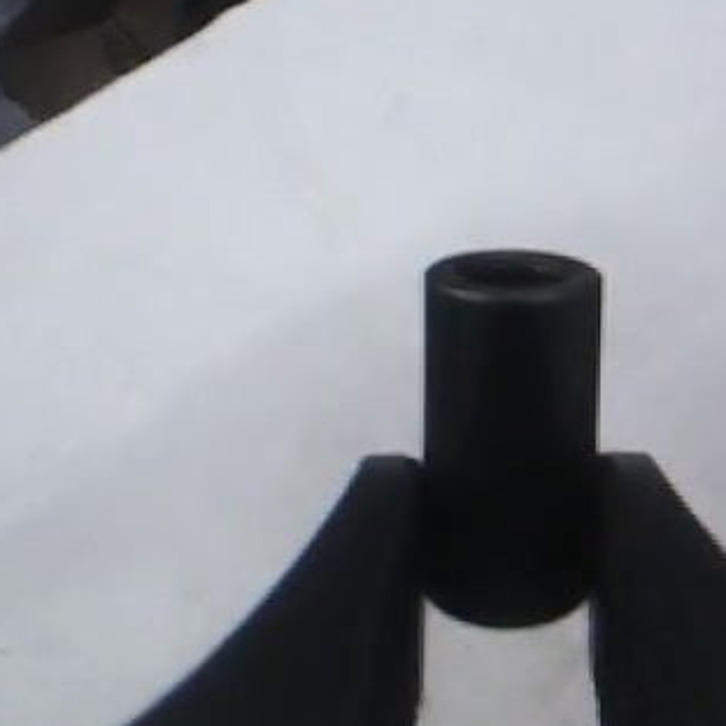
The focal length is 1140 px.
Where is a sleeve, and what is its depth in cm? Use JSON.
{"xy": [510, 387], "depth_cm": 10.4}
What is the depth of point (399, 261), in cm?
47.3
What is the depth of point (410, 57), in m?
0.583
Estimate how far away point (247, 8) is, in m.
0.696
